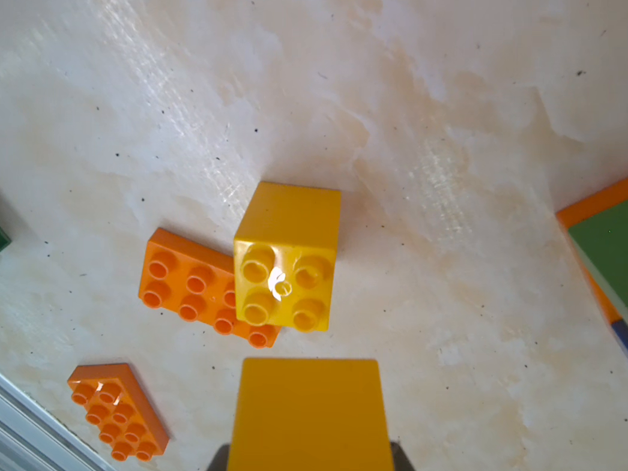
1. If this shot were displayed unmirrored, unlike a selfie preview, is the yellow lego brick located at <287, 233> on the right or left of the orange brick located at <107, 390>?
Right.
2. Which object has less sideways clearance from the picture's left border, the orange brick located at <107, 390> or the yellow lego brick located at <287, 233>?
The orange brick.
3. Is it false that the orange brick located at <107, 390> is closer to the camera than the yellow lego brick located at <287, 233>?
Yes.
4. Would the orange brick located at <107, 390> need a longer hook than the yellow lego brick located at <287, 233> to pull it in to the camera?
Yes.
